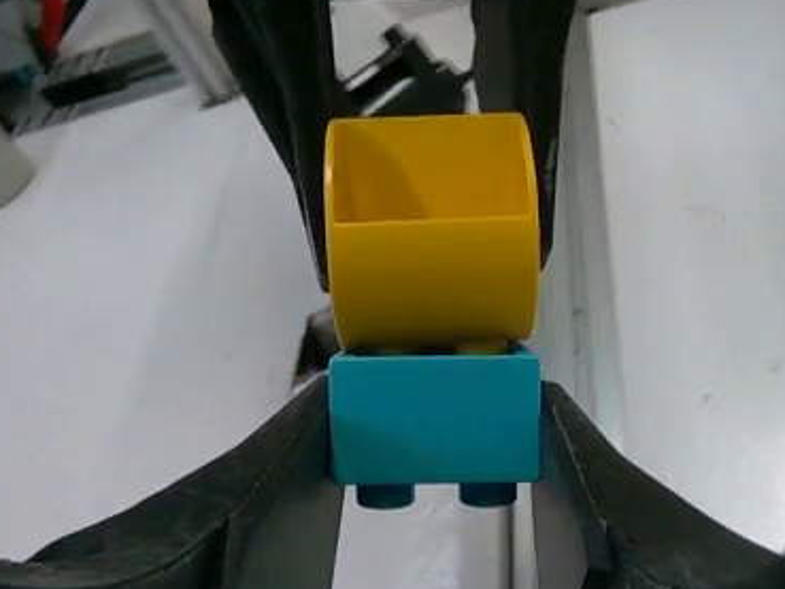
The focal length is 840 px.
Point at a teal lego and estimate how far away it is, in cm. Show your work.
Position in the image: (418, 422)
Edge pixels: (332, 431), (537, 428)
Apparent size = √((537 - 332)² + (431 - 428)²) = 205 px
Actual size ≈ 3.1 cm
Distance from the camera = focal length × actual size / apparent size = 840 × 3.1 / 205 = 12.7 cm
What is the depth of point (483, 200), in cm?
13.3
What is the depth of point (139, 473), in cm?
54.8
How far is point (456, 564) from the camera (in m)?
0.430
